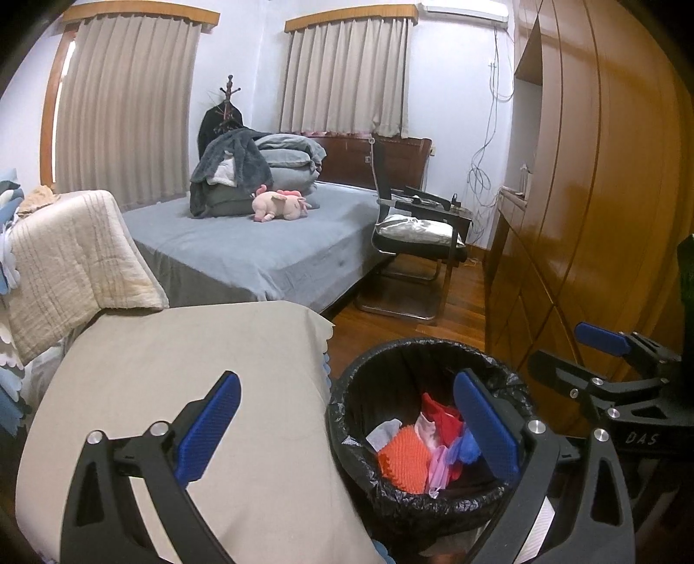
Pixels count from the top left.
the spot at pixel (315, 360) depth (from camera)	0.5 metres
sensor-to-spot at pixel (476, 268) distance	2.2 metres
Distance (the spot at pixel (361, 116), the spot at pixel (480, 199))	1.4 metres
the spot at pixel (451, 319)/the spot at pixel (304, 248) closer to camera	the spot at pixel (304, 248)
